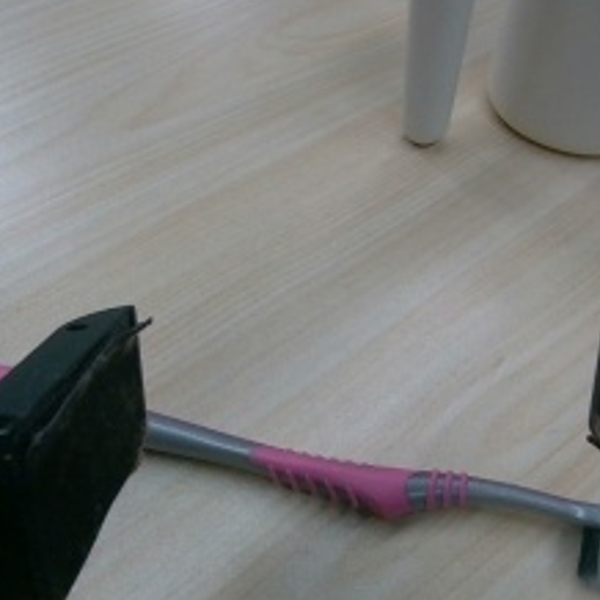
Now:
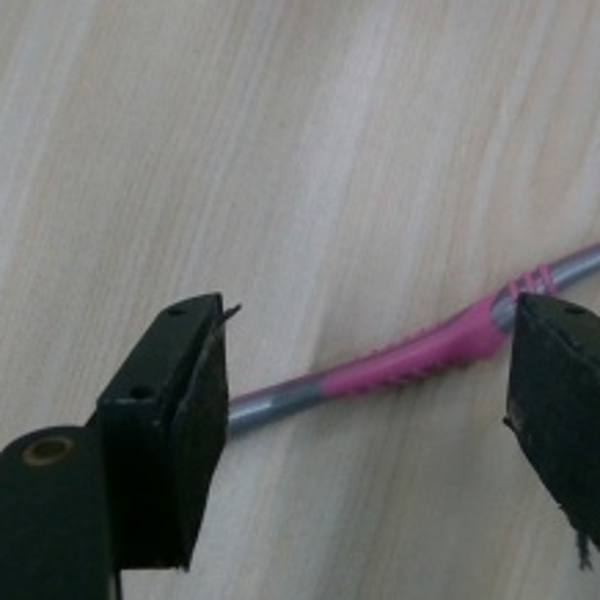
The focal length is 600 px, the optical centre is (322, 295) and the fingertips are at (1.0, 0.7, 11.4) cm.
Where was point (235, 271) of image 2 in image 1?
[247, 350]
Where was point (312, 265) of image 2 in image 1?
[305, 379]
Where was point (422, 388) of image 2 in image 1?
[322, 511]
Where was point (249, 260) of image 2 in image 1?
[262, 349]
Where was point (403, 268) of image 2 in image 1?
[367, 421]
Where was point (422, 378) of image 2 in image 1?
[329, 499]
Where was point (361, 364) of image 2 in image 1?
[292, 455]
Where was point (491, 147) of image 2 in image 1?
[479, 383]
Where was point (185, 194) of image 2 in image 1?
[252, 286]
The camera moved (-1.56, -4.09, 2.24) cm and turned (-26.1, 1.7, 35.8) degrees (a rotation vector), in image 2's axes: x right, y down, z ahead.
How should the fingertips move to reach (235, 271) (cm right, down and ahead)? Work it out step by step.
In image 1: (247, 350)
Lens distortion: small
Without the rotation = (247, 350) rotated by (26.1, -1.7, -35.8) degrees = (188, 128)
Shift in y = 128 - 271 = -143 px
Pixels from centre = 128 - 295 = -167 px
Depth = (focal length * move down - pixels from centre * move ahead) / shift = (600 * (-4.09) - (-167) * 2.24) / (-143) = (-2454 - (-374.08)) / (-143) = -2079.92 / (-143) = 14.5 cm
Right of the camera = (x - centre x) * depth / focal length = (235 - 322) * 14.5 / 600 = -2.1 cm
Down from the camera = (y - centre y) * depth / focal length = (271 - 295) * 14.5 / 600 = -0.6 cm
Offset = (right, down, depth) - fingertips = (-2.1, -0.6, 14.5) - (1.0, 0.7, 11.4) = (-3.1, -1.3, 3.1) cm
If I closed now, would that point be between the fingertips? no
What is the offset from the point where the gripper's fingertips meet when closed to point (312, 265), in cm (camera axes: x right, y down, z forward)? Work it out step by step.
In image 1: (305, 379)
Lens distortion: small
Without the rotation = (305, 379) rotated by (26.1, -1.7, -35.8) degrees = (255, 117)
Shift in y = 117 - 265 = -148 px
Pixels from centre = 117 - 295 = -178 px
Depth = (focal length * move down - pixels from centre * move ahead) / shift = (600 * (-4.09) - (-178) * 2.24) / (-148) = (-2454 - (-398.72)) / (-148) = -2055.28 / (-148) = 13.9 cm
Right of the camera = (x - centre x) * depth / focal length = (312 - 322) * 13.9 / 600 = -0.2 cm
Down from the camera = (y - centre y) * depth / focal length = (265 - 295) * 13.9 / 600 = -0.7 cm
Offset = (right, down, depth) - fingertips = (-0.2, -0.7, 13.9) - (1.0, 0.7, 11.4) = (-1.2, -1.4, 2.5) cm
If I closed now, would that point be between the fingertips? no
